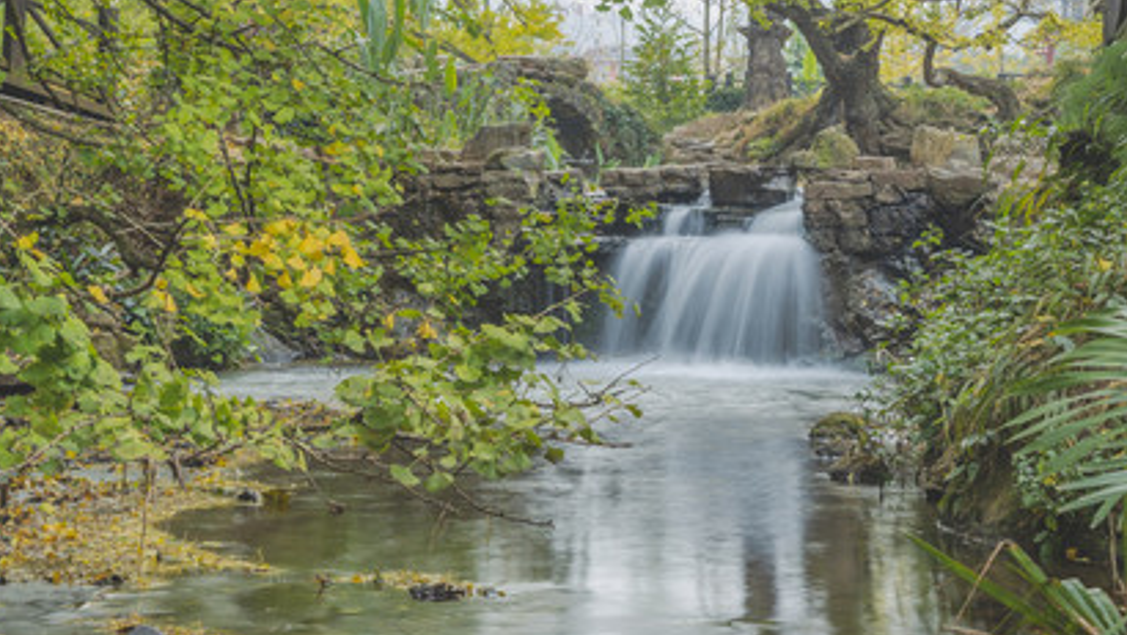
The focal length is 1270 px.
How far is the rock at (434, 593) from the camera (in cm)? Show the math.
Edge pixels: (407, 591), (467, 591)
True size ~ 25.6 cm
Size in pixels = 467 - 407 = 60 px
Depth = focal length * true size / size in pixels = 1270 * 25.6 / 60 = 541.9 cm
